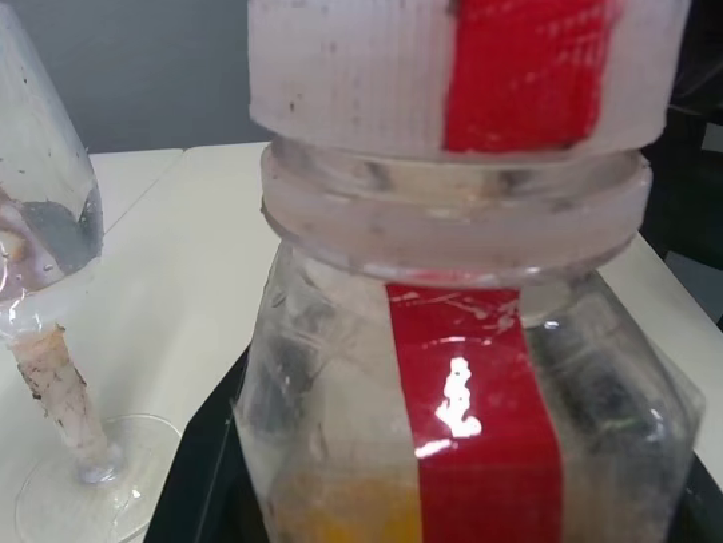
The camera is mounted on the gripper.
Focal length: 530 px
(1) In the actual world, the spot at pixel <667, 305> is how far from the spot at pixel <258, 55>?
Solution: About 31.4 cm, straight-line.
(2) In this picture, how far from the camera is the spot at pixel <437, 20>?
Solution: Close to 5.3 cm.
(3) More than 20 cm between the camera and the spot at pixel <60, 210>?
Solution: No
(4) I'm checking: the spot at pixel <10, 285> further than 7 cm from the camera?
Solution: Yes
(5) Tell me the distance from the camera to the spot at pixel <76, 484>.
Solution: Somewhere near 22.8 cm.
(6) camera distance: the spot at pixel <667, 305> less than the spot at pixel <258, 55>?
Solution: No
